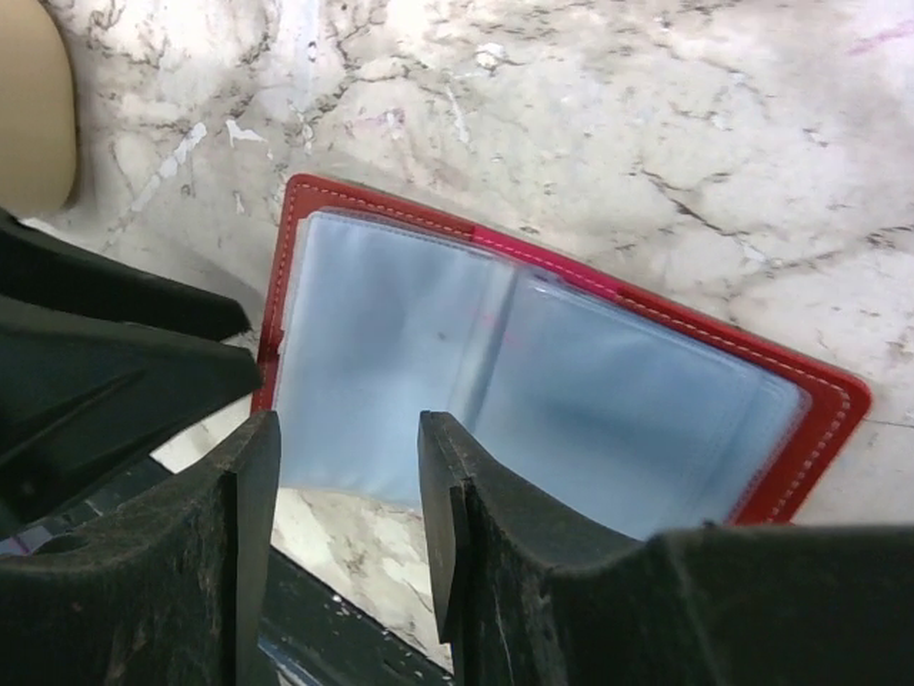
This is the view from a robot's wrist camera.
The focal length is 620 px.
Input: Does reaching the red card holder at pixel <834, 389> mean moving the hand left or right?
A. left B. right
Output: B.
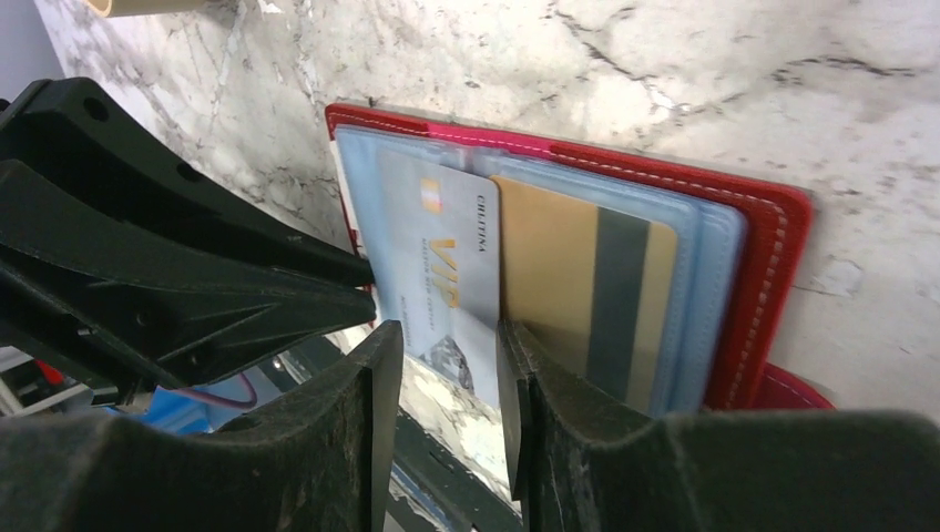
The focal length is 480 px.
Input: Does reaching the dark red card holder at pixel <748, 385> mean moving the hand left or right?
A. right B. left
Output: A.
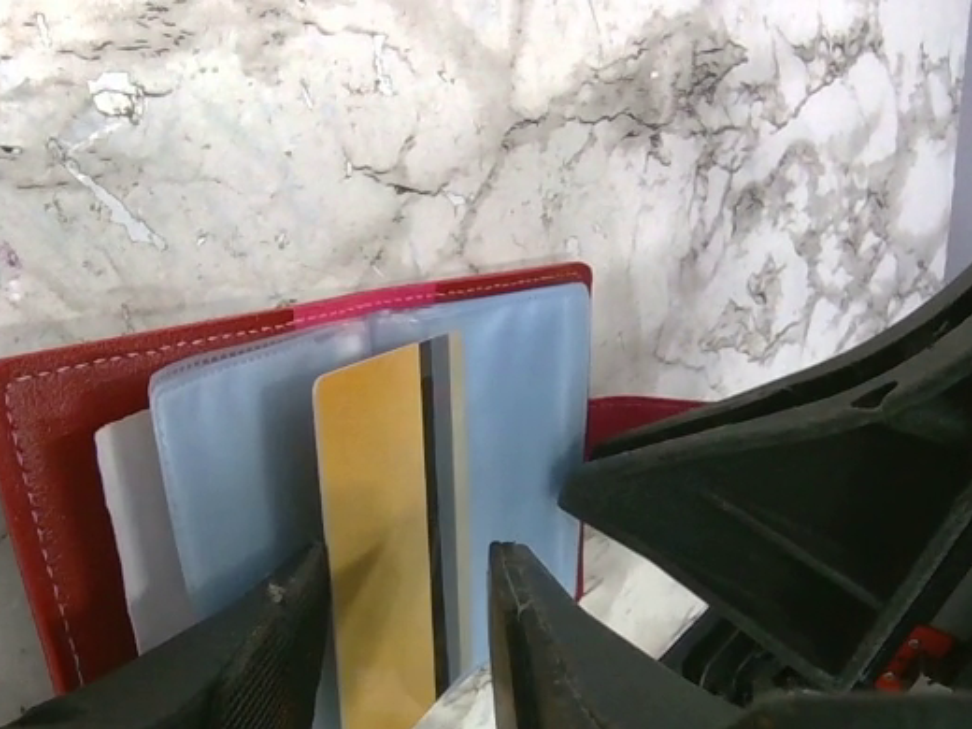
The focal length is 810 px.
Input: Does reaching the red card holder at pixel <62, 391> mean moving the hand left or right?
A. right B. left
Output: B.
